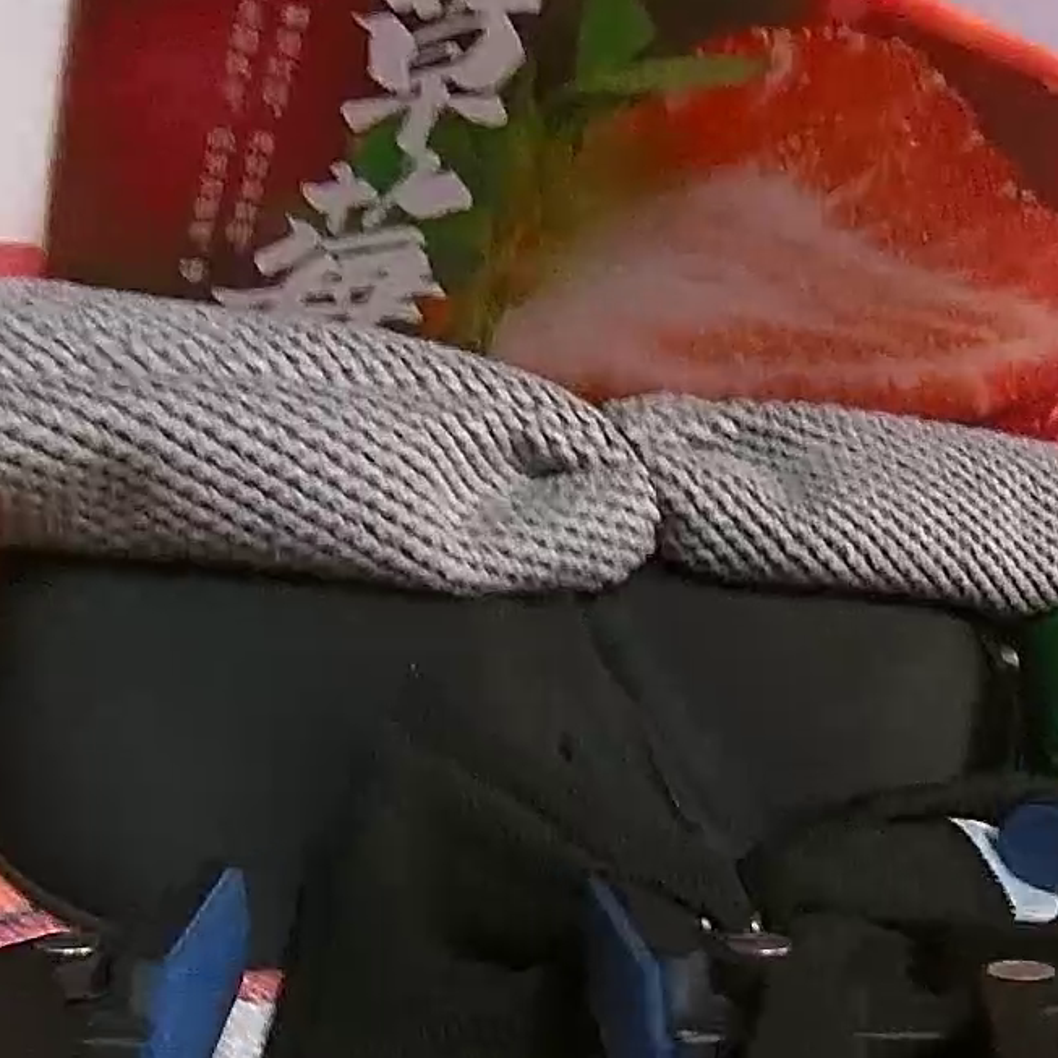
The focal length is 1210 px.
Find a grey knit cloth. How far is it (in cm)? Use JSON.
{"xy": [273, 433], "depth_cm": 19.7}
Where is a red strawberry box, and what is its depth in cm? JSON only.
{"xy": [644, 159], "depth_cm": 20.7}
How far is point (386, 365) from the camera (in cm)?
22.0
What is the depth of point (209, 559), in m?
0.206
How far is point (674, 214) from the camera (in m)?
0.218
